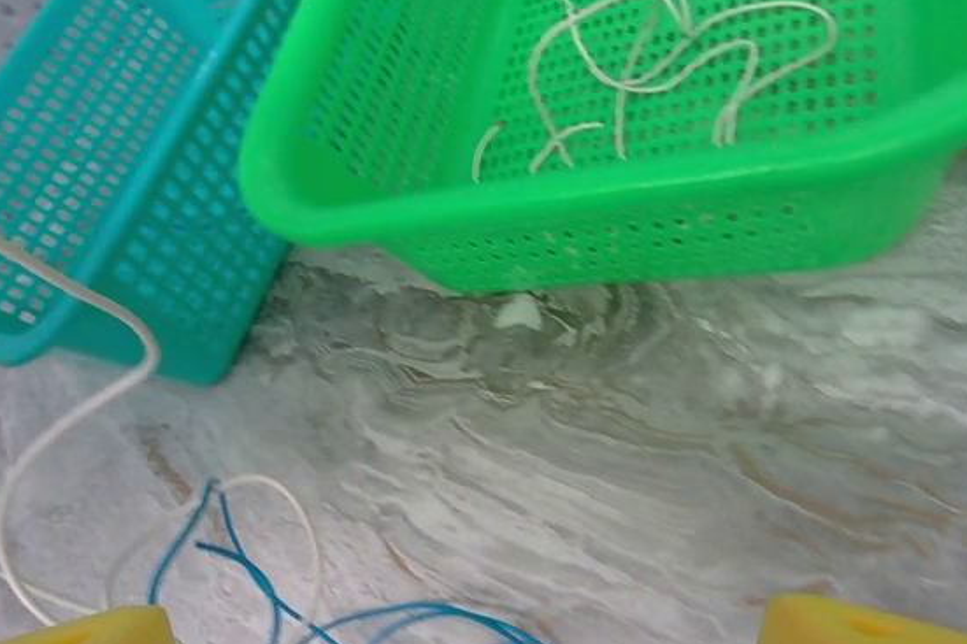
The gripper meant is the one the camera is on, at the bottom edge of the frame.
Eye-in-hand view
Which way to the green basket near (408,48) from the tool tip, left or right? The answer is left.
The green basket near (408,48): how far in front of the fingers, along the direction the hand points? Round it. Looks like 29 centimeters.
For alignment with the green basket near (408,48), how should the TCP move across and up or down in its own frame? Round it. Move 2 centimeters left and 7 centimeters up.
